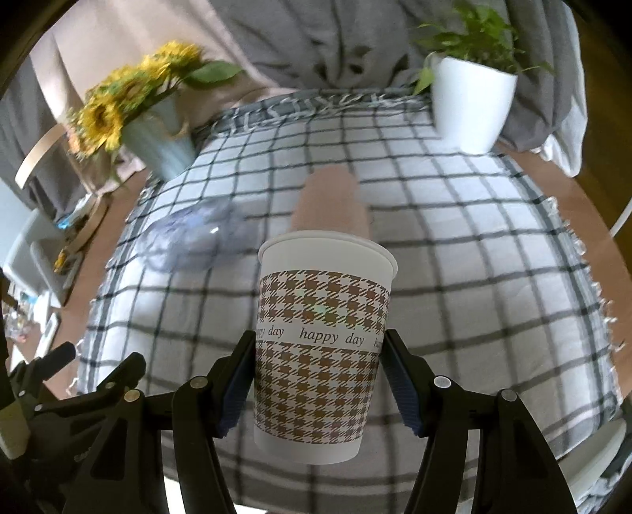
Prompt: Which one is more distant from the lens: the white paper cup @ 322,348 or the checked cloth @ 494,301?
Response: checked cloth

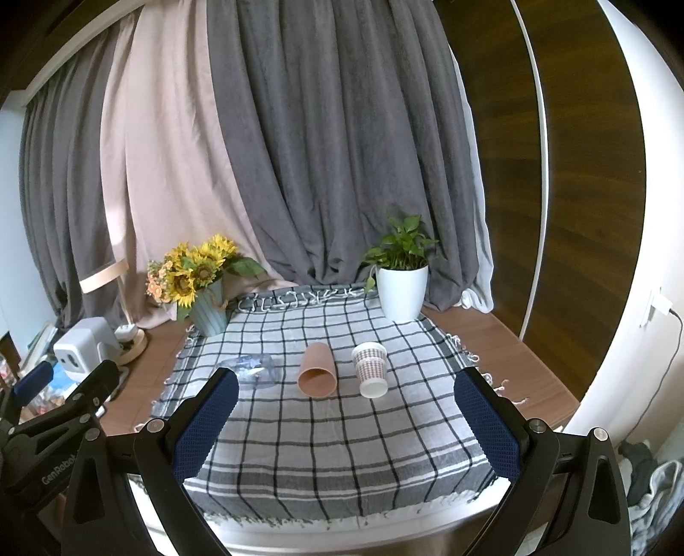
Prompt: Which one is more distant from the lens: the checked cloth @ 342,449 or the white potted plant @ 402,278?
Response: white potted plant

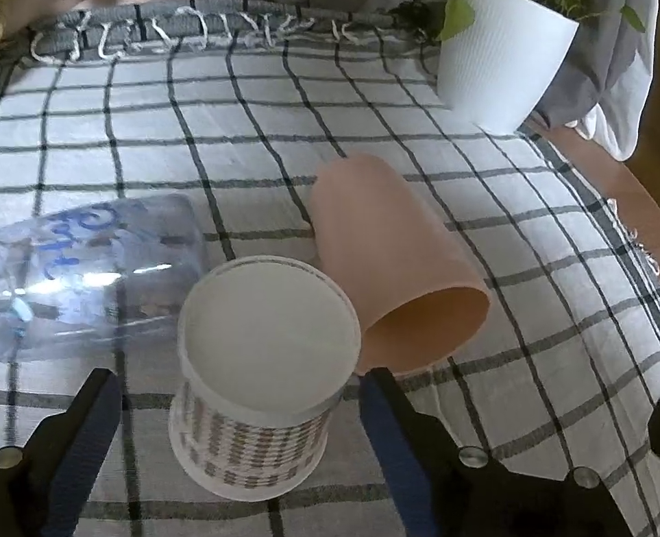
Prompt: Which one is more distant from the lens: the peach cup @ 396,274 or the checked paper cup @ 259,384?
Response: peach cup

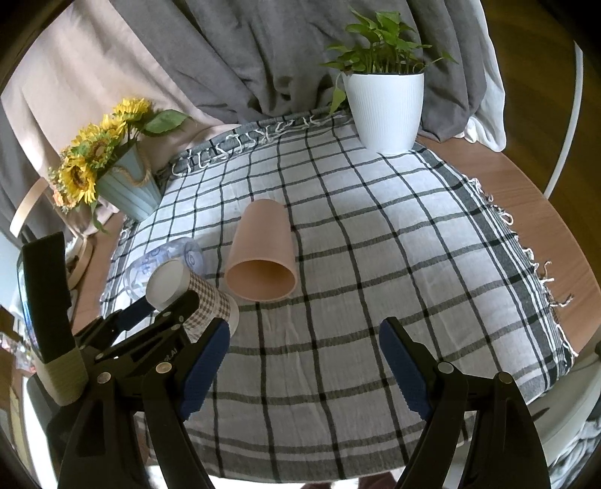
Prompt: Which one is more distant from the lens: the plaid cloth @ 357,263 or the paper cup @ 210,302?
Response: plaid cloth

